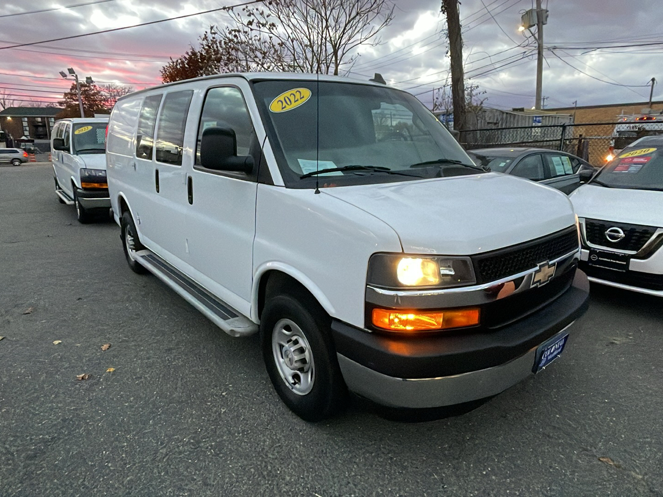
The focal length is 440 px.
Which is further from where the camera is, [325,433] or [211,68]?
[211,68]

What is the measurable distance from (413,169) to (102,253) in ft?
18.2

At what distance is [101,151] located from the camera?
30.1ft

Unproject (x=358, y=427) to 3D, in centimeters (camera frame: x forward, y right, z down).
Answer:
(266, 16, 107)

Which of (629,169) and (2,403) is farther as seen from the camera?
(629,169)

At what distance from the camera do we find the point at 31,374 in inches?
129

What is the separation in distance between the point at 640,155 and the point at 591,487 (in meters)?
4.65

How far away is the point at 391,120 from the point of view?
3.27 meters

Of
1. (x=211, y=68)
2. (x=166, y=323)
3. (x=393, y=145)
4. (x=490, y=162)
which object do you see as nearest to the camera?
(x=393, y=145)

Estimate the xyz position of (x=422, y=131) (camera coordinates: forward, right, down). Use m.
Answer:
(3.40, 0.71, -0.90)

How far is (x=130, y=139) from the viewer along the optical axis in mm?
4850

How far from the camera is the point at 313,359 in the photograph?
7.90 feet

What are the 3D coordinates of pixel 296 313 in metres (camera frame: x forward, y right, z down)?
(2.44, -0.19, 0.36)

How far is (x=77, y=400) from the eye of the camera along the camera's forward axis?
2.95 meters

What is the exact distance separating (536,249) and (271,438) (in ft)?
5.96

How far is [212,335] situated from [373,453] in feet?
6.50

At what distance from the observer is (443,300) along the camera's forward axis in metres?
2.01

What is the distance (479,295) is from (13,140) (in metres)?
79.7

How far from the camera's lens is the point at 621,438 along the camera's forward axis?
2.55 metres

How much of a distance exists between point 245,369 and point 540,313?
2.09m

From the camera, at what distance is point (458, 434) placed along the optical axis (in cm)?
259

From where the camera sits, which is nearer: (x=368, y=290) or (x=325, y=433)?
(x=368, y=290)

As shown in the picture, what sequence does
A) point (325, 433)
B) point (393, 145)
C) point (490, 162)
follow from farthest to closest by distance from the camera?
point (490, 162) → point (393, 145) → point (325, 433)
